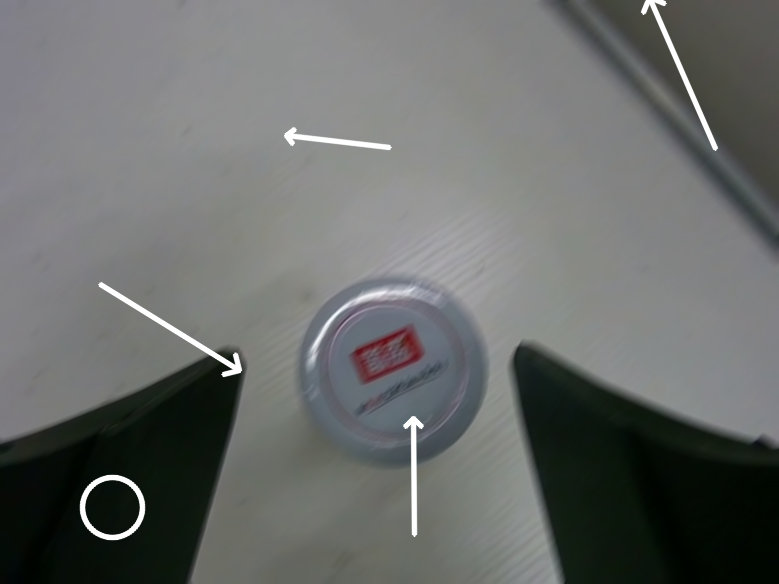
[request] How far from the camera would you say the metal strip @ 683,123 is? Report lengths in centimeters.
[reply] 28.8 cm.
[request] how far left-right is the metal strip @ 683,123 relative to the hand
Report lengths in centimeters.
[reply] 18.4 cm to the right.
